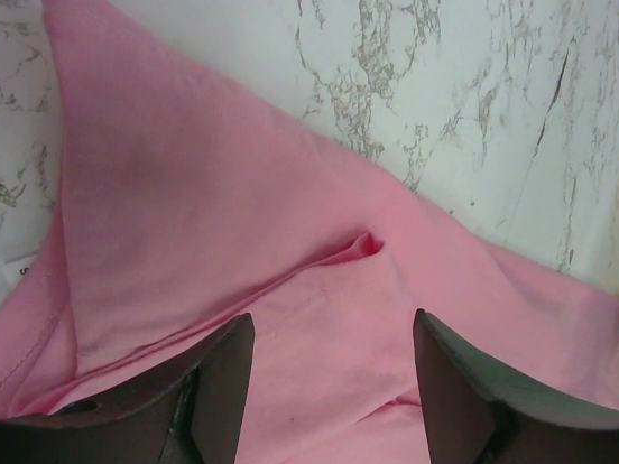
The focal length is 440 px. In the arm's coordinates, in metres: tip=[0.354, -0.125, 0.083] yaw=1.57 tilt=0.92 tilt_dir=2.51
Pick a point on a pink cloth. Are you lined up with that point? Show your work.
Pink cloth: pixel (206, 210)
Spot straight below the gripper: (249, 293)
Error right in the picture ≈ -0.018 m
Error up in the picture ≈ 0.038 m
Picture right, in the arm's axes = (cos(yaw), sin(yaw)) = (cos(1.57), sin(1.57)) = (0.001, 1.000)
Picture up, in the arm's axes = (-sin(yaw), cos(yaw)) = (-1.000, 0.001)
Move = error right * picture right + error up * picture up = -0.018 * (0.001, 1.000) + 0.038 * (-1.000, 0.001) = (-0.038, -0.018) m
Target = tip + move = (0.354, -0.125) + (-0.038, -0.018) = (0.316, -0.143) m
Length of the move = sqrt((-0.038)^2 + (-0.018)^2) = 0.042 m
Lined up (within 0.02 m)? 0.042 >= 0.02, so no
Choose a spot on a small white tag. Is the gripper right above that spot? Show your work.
Small white tag: pixel (14, 269)
Spot straight below the gripper: (249, 293)
Error right in the picture ≈ -0.084 m
Error up in the picture ≈ 0.019 m
Picture right, in the arm's axes = (cos(yaw), sin(yaw)) = (cos(1.57), sin(1.57)) = (0.001, 1.000)
Picture up, in the arm's axes = (-sin(yaw), cos(yaw)) = (-1.000, 0.001)
Move = error right * picture right + error up * picture up = -0.084 * (0.001, 1.000) + 0.019 * (-1.000, 0.001) = (-0.019, -0.084) m
Target = tip + move = (0.354, -0.125) + (-0.019, -0.084) = (0.335, -0.209) m
Length of the move = sqrt((-0.019)^2 + (-0.084)^2) = 0.086 m
Lined up (within 0.02 m)? 0.086 >= 0.02, so no
